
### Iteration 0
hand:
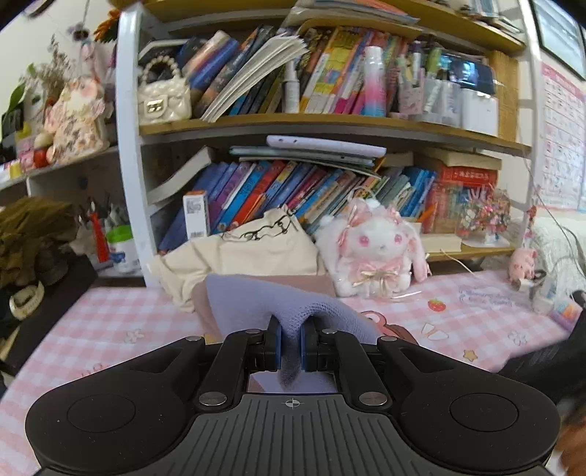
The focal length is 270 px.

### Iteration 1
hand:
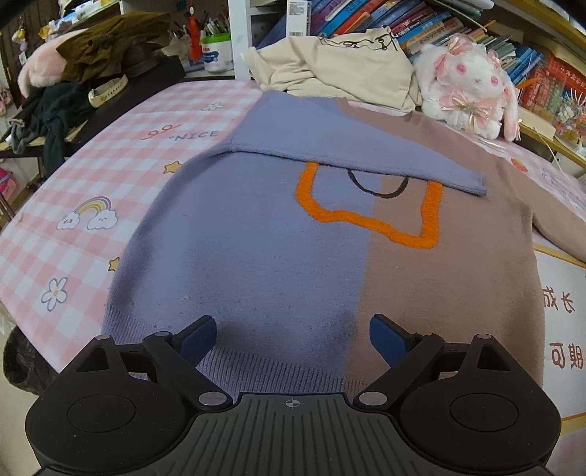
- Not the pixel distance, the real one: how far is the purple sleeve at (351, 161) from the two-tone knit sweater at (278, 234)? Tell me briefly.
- Roughly 116mm in a straight line.
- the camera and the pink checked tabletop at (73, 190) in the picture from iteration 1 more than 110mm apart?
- Yes
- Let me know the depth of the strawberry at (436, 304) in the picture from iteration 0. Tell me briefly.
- Its depth is about 455mm.
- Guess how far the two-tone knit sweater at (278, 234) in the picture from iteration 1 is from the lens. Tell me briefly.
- I'd say 209mm.
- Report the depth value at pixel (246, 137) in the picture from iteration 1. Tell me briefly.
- Its depth is about 295mm.
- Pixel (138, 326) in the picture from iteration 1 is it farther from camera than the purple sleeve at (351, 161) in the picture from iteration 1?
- No
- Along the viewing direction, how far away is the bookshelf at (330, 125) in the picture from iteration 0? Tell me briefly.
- Maybe 455mm.
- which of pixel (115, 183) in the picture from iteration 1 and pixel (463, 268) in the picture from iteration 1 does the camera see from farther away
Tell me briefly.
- Pixel (115, 183) in the picture from iteration 1 is further away.
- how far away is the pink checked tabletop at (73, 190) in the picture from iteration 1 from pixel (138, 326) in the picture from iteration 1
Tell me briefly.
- The distance is about 262mm.
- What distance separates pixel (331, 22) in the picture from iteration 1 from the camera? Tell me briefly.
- It's 414mm away.
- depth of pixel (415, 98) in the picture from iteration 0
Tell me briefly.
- Its depth is about 424mm.
